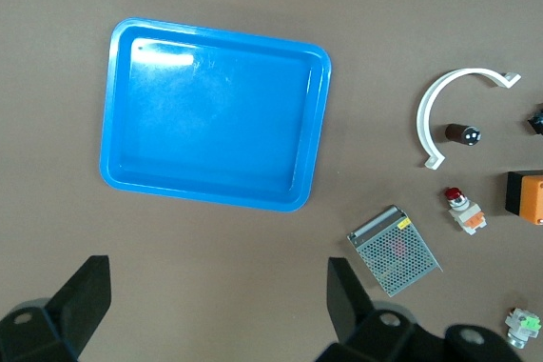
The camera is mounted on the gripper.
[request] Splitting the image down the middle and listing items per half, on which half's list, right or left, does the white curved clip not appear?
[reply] left
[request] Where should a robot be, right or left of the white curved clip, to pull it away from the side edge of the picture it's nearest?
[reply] left
